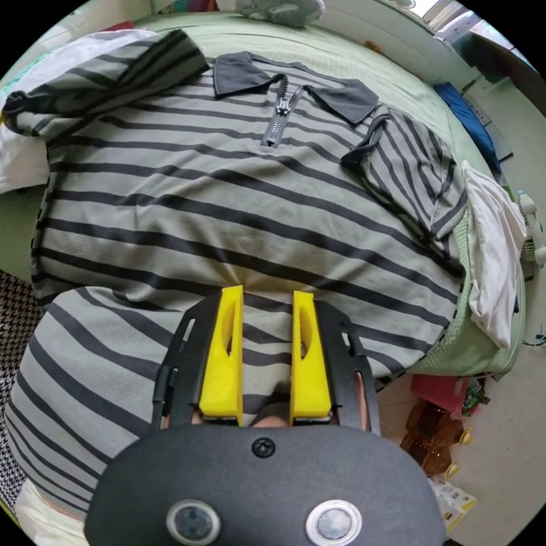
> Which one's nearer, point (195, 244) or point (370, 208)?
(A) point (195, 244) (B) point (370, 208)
(A) point (195, 244)
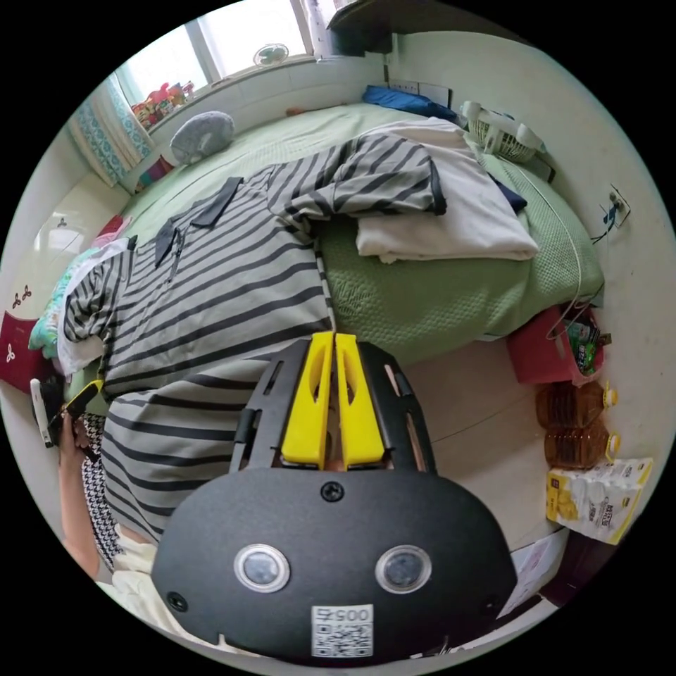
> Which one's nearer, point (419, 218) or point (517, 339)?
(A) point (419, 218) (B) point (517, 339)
(A) point (419, 218)
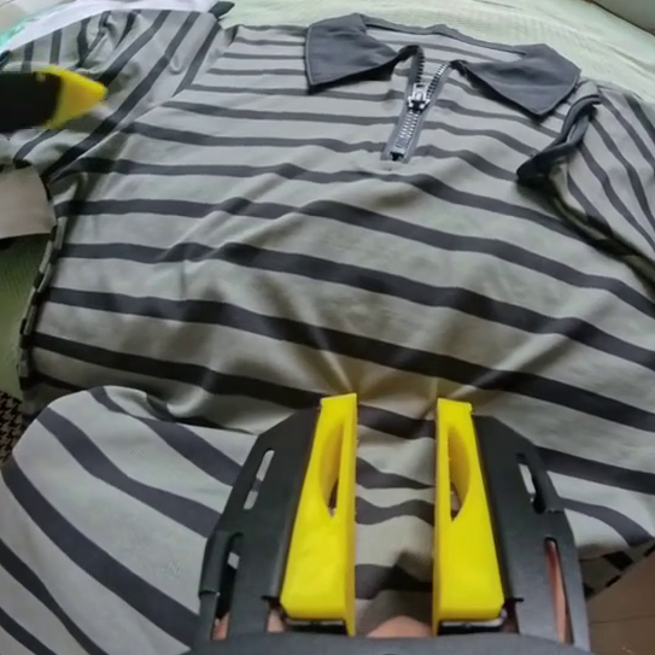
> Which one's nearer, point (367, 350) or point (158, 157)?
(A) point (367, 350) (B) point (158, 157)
(A) point (367, 350)
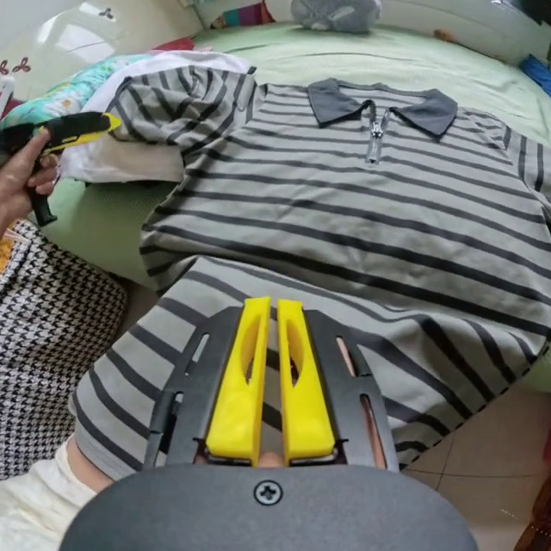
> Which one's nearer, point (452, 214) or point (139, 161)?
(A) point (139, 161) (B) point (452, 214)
(B) point (452, 214)
